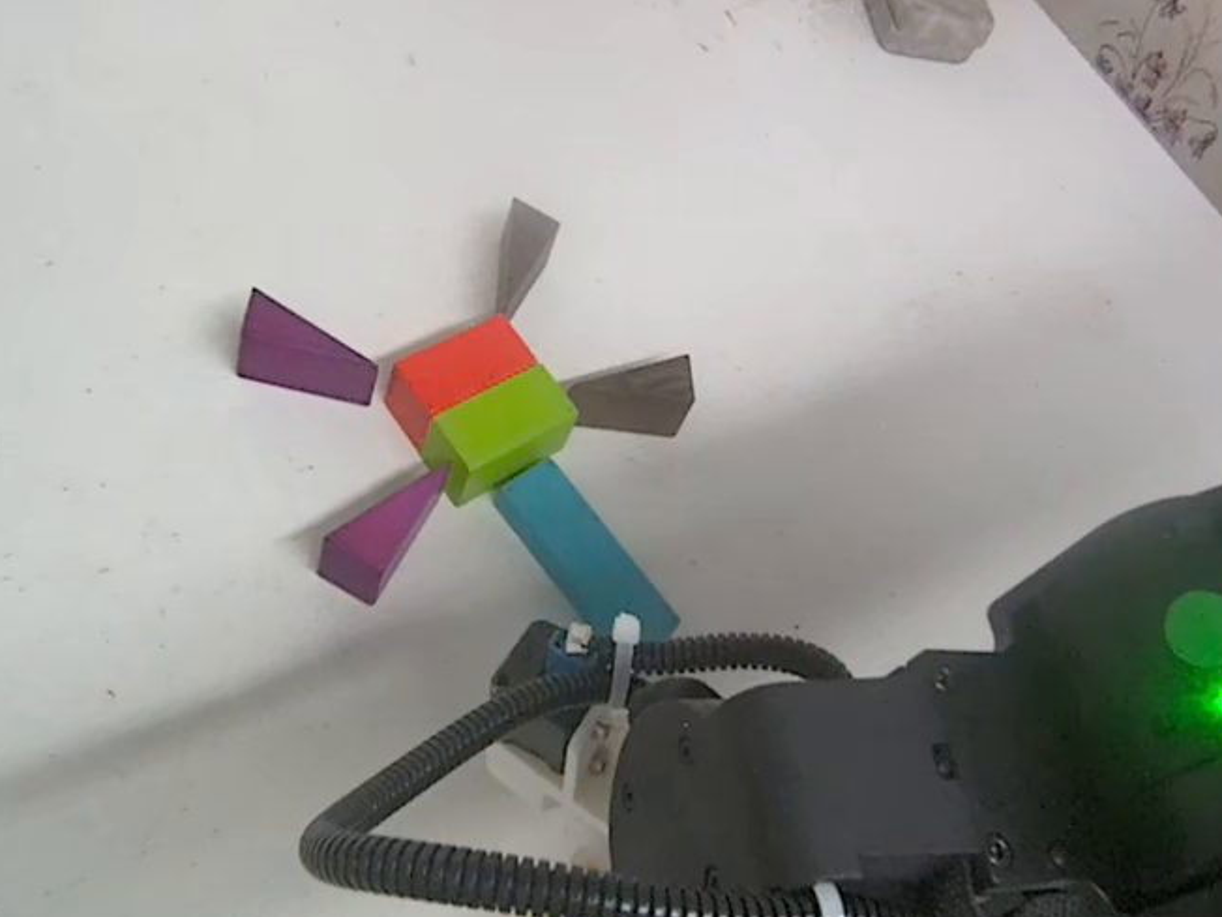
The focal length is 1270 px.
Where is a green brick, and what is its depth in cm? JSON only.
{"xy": [512, 420], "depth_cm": 54.2}
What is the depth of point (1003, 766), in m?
0.280
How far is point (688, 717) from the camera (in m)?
0.298
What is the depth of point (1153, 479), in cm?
68.0
